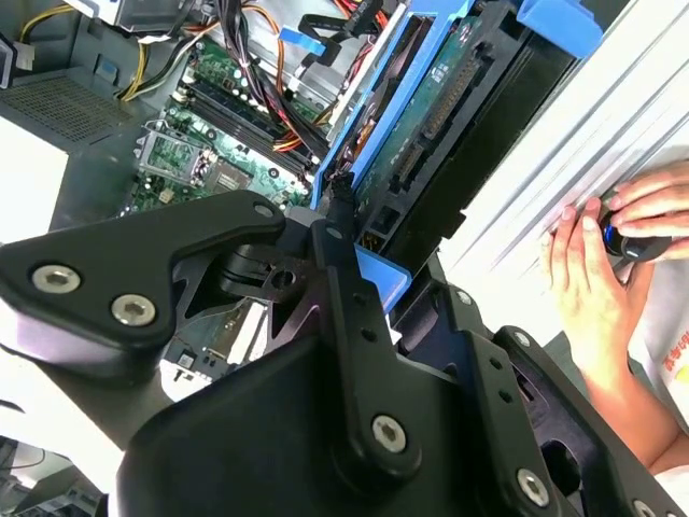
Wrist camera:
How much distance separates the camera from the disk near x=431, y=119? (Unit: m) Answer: 0.114
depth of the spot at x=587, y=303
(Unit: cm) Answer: 45.7
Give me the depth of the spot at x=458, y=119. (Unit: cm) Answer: 11.2
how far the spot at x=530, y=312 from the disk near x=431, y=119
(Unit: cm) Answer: 48.8
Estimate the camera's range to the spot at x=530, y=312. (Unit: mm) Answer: 539
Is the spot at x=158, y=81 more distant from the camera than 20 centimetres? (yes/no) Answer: Yes.
